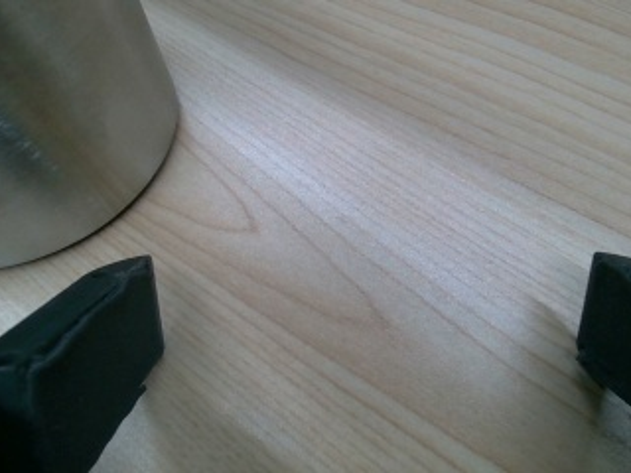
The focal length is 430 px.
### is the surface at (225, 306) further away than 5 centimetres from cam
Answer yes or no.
yes

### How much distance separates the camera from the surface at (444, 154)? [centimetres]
approx. 12.9 centimetres

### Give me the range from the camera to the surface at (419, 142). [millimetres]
approx. 131 millimetres

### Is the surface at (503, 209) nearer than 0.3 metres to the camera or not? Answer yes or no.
yes

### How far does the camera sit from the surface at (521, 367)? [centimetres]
approx. 10.1 centimetres

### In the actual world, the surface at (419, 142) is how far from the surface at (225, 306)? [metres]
approx. 0.075 metres

